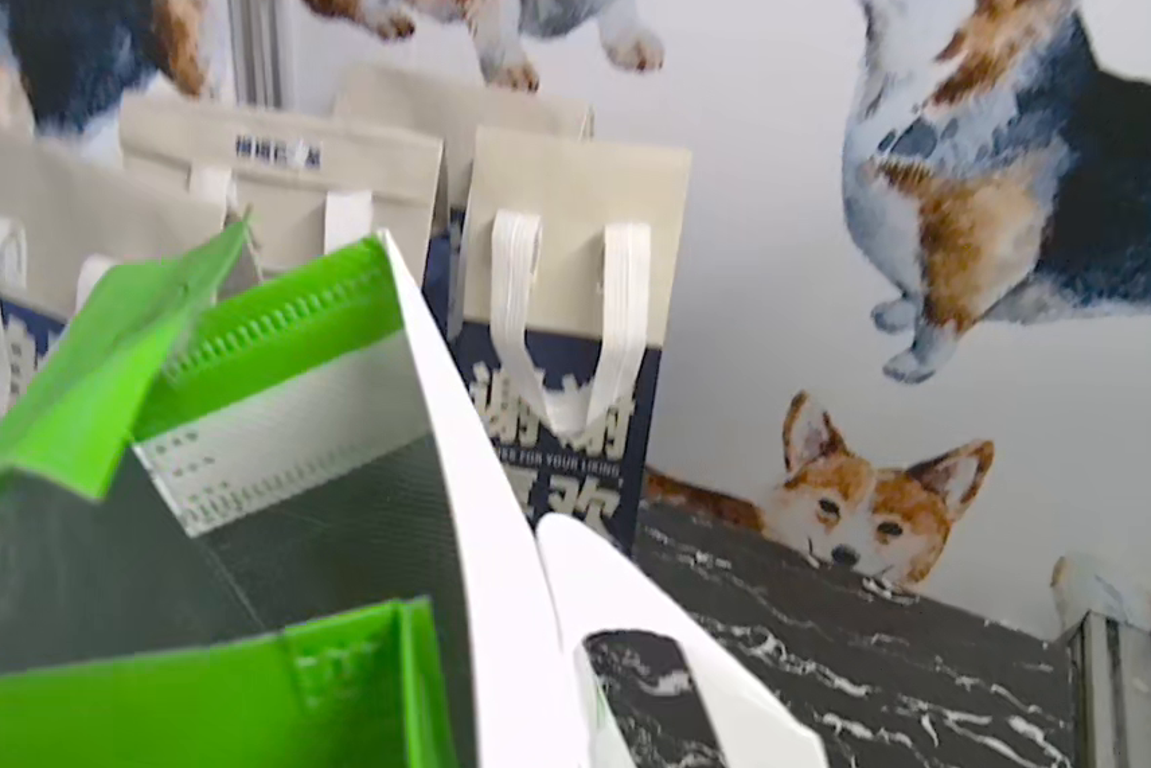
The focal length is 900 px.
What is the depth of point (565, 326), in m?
0.511
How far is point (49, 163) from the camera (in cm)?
40.9
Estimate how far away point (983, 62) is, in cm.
54.5
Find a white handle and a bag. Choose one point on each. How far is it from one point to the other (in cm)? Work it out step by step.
White handle: pixel (574, 413), depth: about 52.9 cm
Bag: pixel (574, 206), depth: about 49.2 cm
Gap across the image: about 10.2 cm
Depth gap = 52.9 - 49.2 = 3.7 cm
Total distance = sqrt(gap across the image^2 + depth gap^2) = sqrt(10.2^2 + 3.7^2) = 10.9 cm
